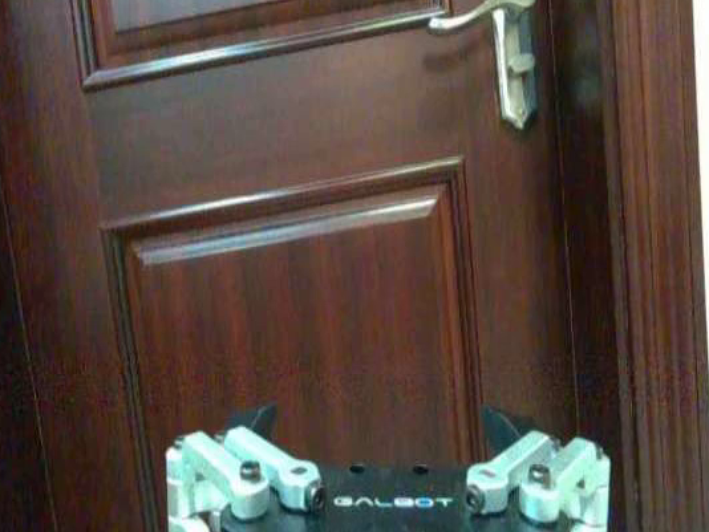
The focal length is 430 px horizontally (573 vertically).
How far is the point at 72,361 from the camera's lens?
1.811ft

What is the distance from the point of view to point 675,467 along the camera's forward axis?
414mm

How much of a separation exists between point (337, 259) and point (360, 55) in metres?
0.188

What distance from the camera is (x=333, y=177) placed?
21.02 inches

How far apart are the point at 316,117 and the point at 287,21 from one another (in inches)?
3.65

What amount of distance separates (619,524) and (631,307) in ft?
0.577

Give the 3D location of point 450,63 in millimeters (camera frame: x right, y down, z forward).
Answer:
(116, -184, 523)

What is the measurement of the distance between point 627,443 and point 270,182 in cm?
44.7

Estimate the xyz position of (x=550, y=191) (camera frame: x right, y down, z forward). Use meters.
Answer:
(0.236, -0.067, 0.521)

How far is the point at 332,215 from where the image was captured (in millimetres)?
537

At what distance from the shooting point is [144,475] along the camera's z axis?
562 mm

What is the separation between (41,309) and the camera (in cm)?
54.8

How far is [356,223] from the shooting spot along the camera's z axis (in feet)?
1.760

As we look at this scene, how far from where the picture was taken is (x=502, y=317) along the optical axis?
0.537m

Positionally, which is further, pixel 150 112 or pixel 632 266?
pixel 150 112

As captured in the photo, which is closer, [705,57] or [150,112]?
[705,57]

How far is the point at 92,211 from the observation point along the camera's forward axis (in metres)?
0.541

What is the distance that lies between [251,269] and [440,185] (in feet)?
0.808

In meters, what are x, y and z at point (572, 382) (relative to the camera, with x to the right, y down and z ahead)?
(0.266, 0.107, 0.522)

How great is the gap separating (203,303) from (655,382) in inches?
19.73

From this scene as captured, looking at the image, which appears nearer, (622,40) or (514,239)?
(622,40)
